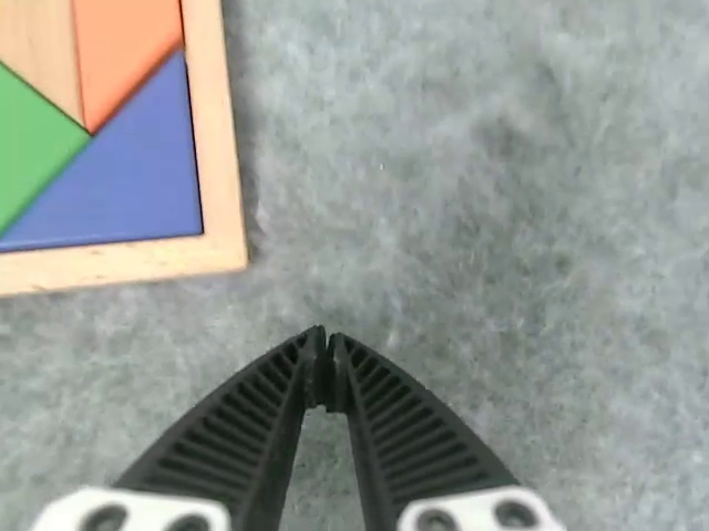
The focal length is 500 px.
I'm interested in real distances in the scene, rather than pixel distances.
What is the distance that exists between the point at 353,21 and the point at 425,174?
0.169 ft

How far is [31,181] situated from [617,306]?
6.59 inches

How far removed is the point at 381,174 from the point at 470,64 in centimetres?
4.6

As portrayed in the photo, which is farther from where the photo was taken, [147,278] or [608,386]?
[608,386]

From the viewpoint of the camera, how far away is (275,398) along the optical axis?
101mm

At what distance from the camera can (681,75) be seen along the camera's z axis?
0.17 m

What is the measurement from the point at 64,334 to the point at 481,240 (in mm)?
117

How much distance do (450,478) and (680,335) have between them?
119mm

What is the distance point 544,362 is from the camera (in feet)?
0.49

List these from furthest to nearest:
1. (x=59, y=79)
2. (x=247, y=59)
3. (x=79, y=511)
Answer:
(x=247, y=59)
(x=59, y=79)
(x=79, y=511)

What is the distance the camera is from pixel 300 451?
135mm

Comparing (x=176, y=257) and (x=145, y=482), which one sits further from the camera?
(x=176, y=257)

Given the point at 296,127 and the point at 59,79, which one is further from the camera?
the point at 296,127

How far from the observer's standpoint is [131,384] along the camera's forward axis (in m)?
0.13

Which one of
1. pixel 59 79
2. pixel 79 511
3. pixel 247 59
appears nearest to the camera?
pixel 79 511

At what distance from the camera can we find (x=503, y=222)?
6.02 inches

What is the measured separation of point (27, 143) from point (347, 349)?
9.2cm

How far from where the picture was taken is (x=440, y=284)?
0.15m

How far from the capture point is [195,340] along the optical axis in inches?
5.26

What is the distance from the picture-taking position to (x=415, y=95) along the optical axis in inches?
6.02

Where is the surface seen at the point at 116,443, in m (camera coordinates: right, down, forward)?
(-0.063, 0.045, 0.127)

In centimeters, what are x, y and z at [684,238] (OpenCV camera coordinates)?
(10.5, -0.9, 16.5)

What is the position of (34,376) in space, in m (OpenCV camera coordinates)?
(-0.083, 0.028, 0.126)
